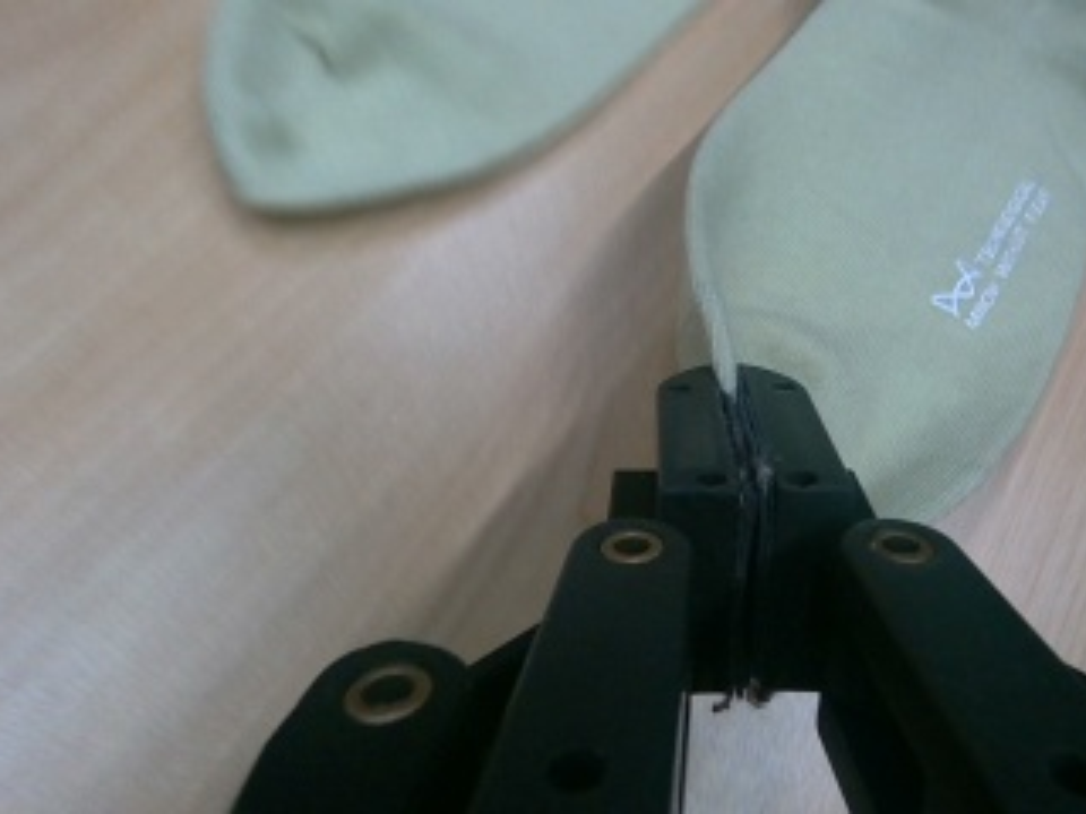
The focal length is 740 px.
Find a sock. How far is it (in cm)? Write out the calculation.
Location: (918, 154)
Edges: (734, 106), (1072, 294)
Apparent span = √((1072 - 734)² + (294 - 106)²) = 387 px
Actual span ≈ 8.1 cm
Depth = focal length · actual span / apparent span = 740 · 8.1 / 387 = 15.5 cm
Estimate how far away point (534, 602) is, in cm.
11.6
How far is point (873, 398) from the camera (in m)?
0.123
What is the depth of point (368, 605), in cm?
11.1
